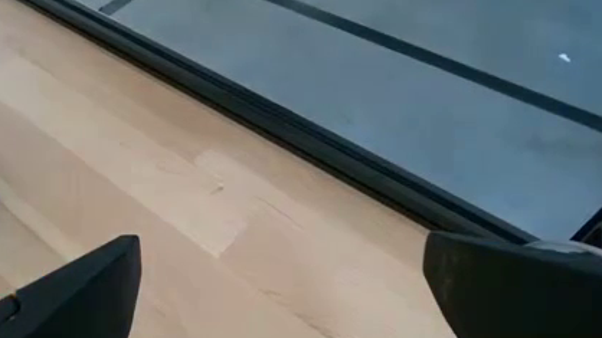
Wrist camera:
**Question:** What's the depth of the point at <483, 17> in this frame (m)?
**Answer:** Roughly 1.957 metres from the viewpoint.

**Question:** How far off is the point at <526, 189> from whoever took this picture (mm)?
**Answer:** Around 1441 millimetres.

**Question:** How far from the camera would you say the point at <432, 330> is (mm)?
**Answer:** That's 275 millimetres.

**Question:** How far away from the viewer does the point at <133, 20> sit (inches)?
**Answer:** Looks like 72.8 inches.

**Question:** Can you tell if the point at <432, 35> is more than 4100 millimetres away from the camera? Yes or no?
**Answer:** no

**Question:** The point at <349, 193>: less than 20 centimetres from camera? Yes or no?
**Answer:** no

